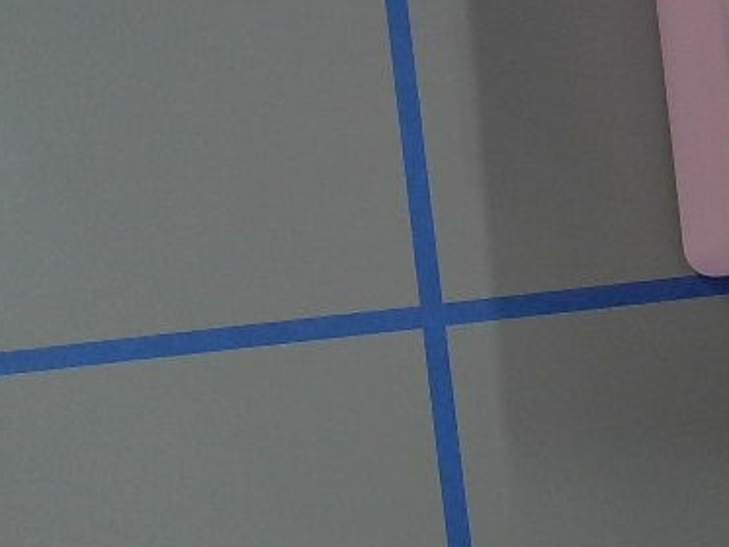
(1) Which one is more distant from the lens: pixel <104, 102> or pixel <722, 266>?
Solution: pixel <104, 102>
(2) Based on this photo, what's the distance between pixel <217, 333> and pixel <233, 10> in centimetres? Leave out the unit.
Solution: 14.5
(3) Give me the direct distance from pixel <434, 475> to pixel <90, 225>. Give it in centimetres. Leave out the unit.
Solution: 18.3
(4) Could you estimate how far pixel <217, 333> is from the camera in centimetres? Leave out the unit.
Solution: 39.3
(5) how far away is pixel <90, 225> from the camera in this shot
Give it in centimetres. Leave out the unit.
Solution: 40.2
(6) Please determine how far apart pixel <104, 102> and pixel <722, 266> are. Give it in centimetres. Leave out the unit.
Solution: 27.2
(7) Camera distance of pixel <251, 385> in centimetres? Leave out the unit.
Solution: 38.8
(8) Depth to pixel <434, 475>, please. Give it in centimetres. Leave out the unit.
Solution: 38.0
